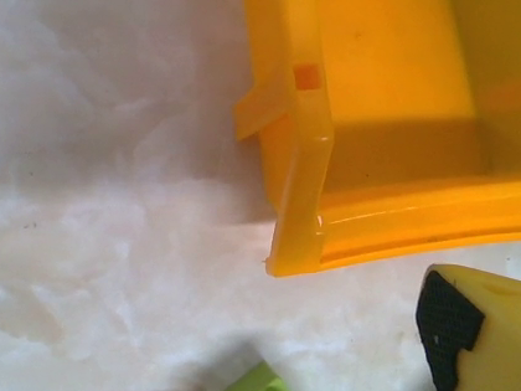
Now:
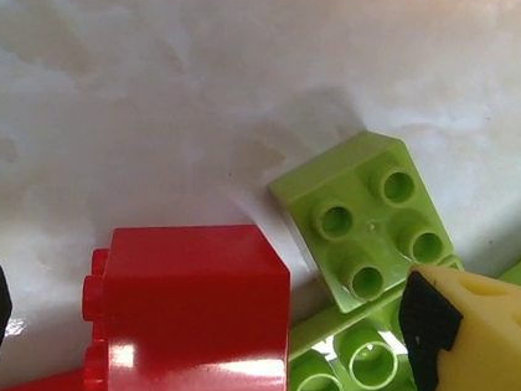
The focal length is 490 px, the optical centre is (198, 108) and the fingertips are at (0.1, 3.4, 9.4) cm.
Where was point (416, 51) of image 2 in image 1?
[291, 297]
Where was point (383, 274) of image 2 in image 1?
out of view
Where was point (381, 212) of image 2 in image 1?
out of view
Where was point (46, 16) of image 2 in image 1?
[30, 302]
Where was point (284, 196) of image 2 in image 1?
out of view
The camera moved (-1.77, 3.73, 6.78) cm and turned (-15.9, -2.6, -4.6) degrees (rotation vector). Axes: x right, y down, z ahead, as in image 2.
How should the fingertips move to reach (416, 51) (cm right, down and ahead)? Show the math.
Same point in image 1: (291, 297)
Lens distortion: small
Without the rotation = (291, 297) rotated by (15.9, 2.6, 4.6) degrees = (298, 161)
Shift in x = 298 − 416 = -118 px
Pixels from centre = 298 − 198 = 100 px
Depth = (focal length × move right − pixels from centre × move ahead) ÷ shift = (490 × (-1.77) − 100 × 6.78) ÷ (-118) = (-867.3 − 678) ÷ (-118) = -1545.3 ÷ (-118) = 13.1 cm
Right of the camera = (x − centre x) × depth ÷ focal length = (416 − 198) × 13.1 ÷ 490 = 5.8 cm
Down from the camera = (y − centre y) × depth ÷ focal length = (51 − 108) × 13.1 ÷ 490 = -1.5 cm
From the fingertips = (right, down, depth) − fingertips = (5.8, -1.5, 13.1) − (0.1, 3.4, 9.4) = (5.7, -4.9, 3.7) cm
Is that point where the fingertips would close? no
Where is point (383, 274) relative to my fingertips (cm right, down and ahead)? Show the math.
Same point in image 1: out of view, so can't triangulate
Depth by eye ≈ 11.4 cm
Right of the camera = (x − centre x) × depth ÷ focal length = (383 − 198) × 11.4 ÷ 490 = 4.3 cm
Down from the camera = (y − centre y) × depth ÷ focal length = (274 − 108) × 11.4 ÷ 490 = 3.9 cm
From the fingertips = (right, down, depth) − fingertips = (4.3, 3.9, 11.4) − (0.1, 3.4, 9.4) = (4.2, 0.5, 2.0) cm
Is that point where the fingertips would close? no
